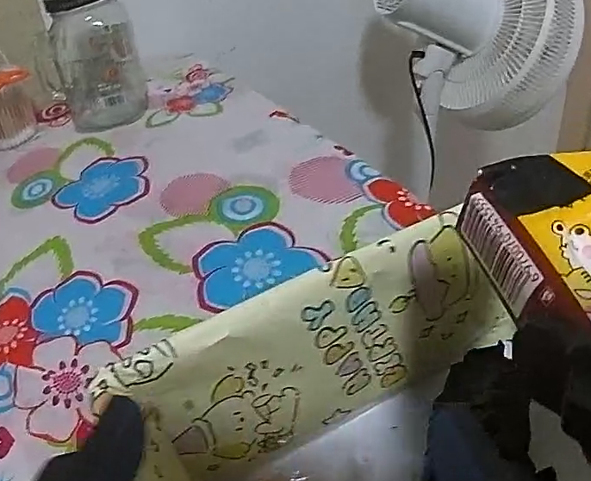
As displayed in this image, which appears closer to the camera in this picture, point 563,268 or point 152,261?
point 563,268

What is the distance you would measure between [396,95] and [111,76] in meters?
0.559

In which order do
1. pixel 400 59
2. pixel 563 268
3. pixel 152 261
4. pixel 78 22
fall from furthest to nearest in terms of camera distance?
pixel 400 59 → pixel 78 22 → pixel 152 261 → pixel 563 268

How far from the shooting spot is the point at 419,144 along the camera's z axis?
0.944 m

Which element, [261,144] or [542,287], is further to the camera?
[261,144]

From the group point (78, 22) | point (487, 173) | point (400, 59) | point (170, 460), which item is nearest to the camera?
point (487, 173)

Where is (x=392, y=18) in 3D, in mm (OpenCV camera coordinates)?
(125, -287, 635)

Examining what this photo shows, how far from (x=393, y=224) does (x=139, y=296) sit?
16.7cm

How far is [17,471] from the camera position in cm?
22.4

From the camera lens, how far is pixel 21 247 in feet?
1.186

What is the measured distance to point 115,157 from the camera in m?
0.447

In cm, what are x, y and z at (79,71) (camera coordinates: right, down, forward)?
(-19.9, -15.9, 44.7)

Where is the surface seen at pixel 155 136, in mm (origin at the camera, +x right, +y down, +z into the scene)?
(-127, -96, 467)

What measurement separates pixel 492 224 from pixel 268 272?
20.7 cm

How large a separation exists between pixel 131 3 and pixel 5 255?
0.362 metres

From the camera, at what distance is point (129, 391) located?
149 mm

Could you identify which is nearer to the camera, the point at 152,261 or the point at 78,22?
the point at 152,261

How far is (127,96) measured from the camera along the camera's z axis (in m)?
0.478

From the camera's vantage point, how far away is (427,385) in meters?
0.228

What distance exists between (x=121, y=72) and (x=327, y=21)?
0.379 m

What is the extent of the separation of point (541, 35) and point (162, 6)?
1.521 feet

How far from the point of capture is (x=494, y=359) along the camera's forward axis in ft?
0.660

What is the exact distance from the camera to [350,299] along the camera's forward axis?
178mm
